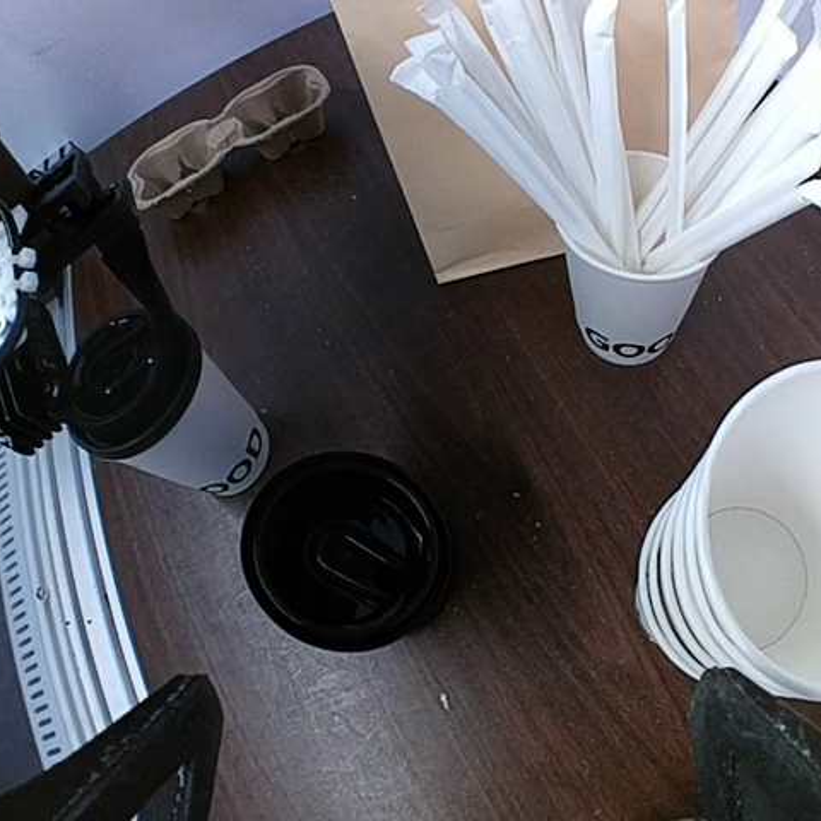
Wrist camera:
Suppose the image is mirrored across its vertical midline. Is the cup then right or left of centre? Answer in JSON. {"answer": "right"}
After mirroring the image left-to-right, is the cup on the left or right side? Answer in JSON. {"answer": "right"}
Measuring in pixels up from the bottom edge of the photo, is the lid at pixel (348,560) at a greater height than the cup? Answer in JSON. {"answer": "no"}
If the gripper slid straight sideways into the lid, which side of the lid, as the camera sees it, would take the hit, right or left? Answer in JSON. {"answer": "right"}
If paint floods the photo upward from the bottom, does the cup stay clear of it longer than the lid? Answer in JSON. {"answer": "yes"}
